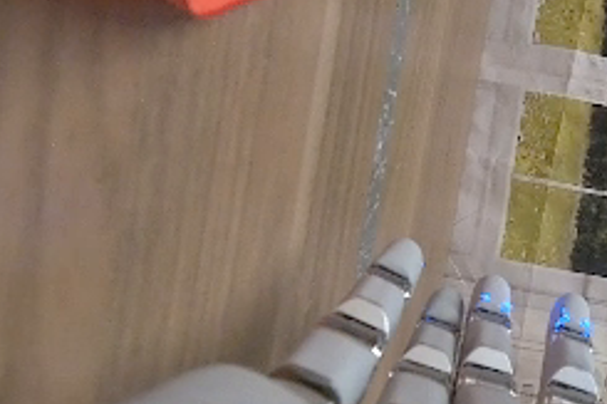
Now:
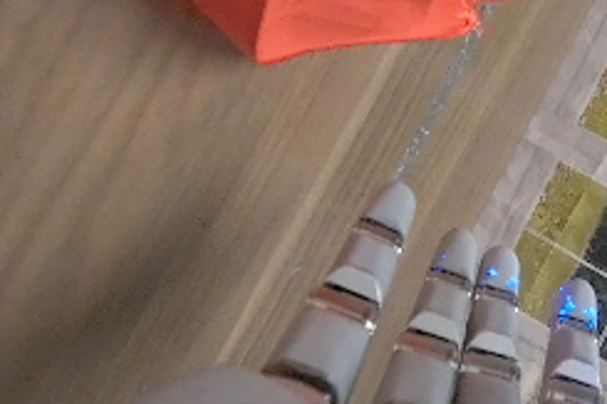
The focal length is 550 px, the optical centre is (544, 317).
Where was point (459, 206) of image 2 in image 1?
[441, 177]
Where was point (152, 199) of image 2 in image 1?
[108, 274]
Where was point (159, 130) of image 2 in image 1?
[81, 168]
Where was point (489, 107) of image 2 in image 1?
[442, 50]
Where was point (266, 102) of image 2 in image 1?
[210, 93]
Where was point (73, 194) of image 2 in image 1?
out of view
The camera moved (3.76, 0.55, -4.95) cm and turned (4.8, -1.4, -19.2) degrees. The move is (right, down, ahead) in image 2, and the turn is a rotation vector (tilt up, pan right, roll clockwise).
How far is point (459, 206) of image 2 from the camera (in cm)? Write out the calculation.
Match in image 1: (441, 177)
Lens distortion: small, but non-square pixels can throw off triangulation
Depth by eye ≈ 49.7 cm
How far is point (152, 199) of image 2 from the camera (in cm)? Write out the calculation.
Match in image 1: (108, 274)
Lens distortion: small, but non-square pixels can throw off triangulation
Depth by eye ≈ 16.8 cm
